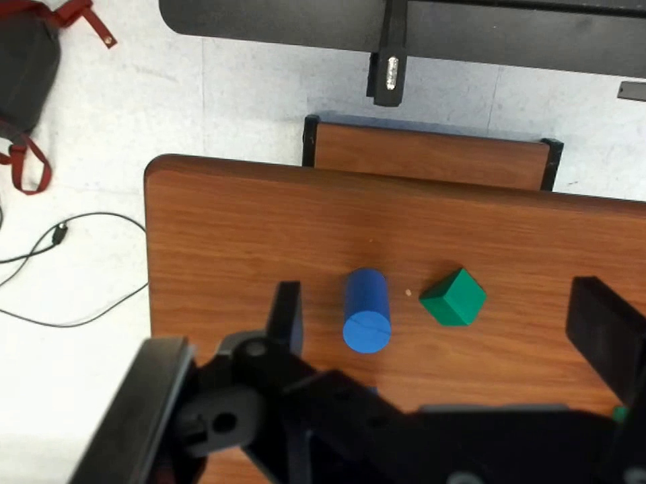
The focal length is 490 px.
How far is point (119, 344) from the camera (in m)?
1.291
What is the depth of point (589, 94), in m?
0.986
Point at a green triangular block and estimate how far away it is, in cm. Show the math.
Pixel: (455, 299)
Edge pixels: (435, 319), (476, 283)
Size in the image = √((476 − 435)² + (319 − 283)²) = 55 px
Actual size ≈ 3.9 cm
Distance from the camera = focal length × actual size ÷ size in the image = 490 × 3.9 ÷ 55 = 34.7 cm
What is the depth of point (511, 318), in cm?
35.9
